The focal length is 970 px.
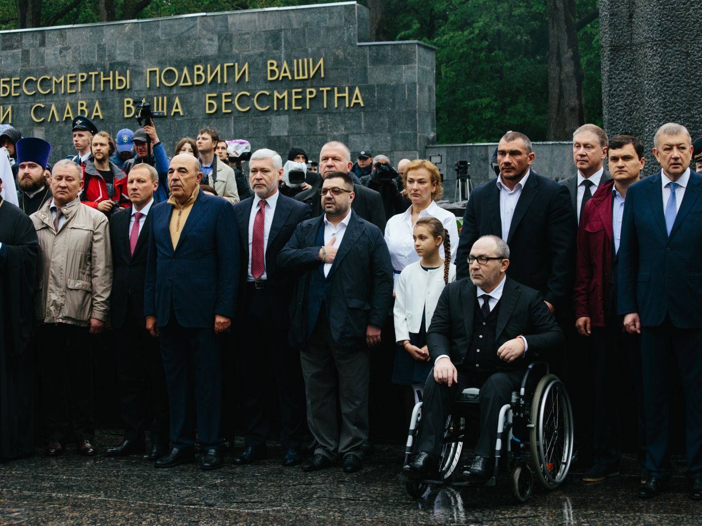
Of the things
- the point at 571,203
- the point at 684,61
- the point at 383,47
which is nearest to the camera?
the point at 571,203

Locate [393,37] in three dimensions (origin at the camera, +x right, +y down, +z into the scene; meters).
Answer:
(1.54, -8.16, 35.23)

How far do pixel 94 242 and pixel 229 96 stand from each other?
11.3 meters

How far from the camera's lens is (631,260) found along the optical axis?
6056 millimetres

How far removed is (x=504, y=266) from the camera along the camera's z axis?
6.16 m

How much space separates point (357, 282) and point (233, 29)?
498 inches

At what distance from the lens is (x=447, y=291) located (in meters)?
6.36

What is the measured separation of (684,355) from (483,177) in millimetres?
13319

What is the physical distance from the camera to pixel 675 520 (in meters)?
5.28

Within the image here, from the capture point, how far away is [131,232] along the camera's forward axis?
7624 millimetres

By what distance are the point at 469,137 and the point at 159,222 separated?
86.8 feet

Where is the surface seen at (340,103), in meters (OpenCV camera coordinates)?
(-0.19, -2.95, 17.97)

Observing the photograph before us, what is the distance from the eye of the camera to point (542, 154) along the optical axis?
62.8ft

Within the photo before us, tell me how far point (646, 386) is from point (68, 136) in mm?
15695

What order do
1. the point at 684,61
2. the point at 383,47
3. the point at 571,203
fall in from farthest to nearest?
1. the point at 383,47
2. the point at 684,61
3. the point at 571,203

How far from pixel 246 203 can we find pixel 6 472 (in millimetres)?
2620

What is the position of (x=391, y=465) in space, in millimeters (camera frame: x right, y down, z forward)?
(292, 1445, 6938)

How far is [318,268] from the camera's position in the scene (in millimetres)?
7000

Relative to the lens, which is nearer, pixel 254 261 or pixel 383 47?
pixel 254 261

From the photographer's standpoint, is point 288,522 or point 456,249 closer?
point 288,522

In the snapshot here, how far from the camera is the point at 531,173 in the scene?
6582 mm

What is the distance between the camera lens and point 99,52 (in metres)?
19.4

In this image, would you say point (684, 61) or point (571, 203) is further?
point (684, 61)
